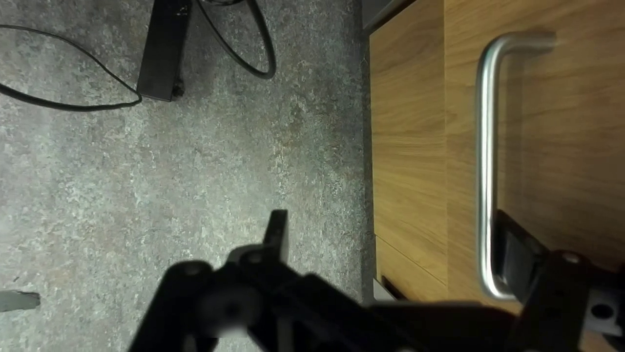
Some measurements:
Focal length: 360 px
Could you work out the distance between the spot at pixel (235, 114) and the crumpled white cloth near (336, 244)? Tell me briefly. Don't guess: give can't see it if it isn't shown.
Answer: can't see it
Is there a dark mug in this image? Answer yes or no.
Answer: No
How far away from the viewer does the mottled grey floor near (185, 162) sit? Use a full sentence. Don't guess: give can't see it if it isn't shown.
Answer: By my estimate, the mottled grey floor near (185, 162) is 854 mm from the camera.
